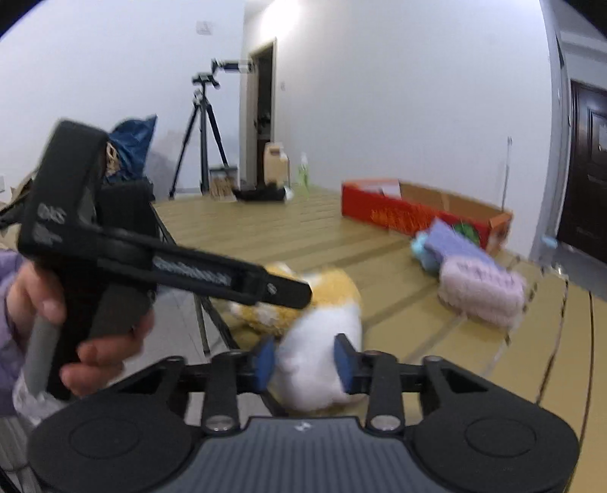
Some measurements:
What distance separates the spot at x=526, y=393 from the camera in metres? around 0.17 m
Distance of the spot at x=511, y=236 from the lens in metres? around 1.28 m
Can you tell me which is farther away, the spot at x=260, y=47 or the spot at x=328, y=80? the spot at x=260, y=47
Measured from the camera, is the spot at x=200, y=55 farther than the spot at x=503, y=297? True or false? true
depth of the spot at x=325, y=79
Use metres. around 2.16 m
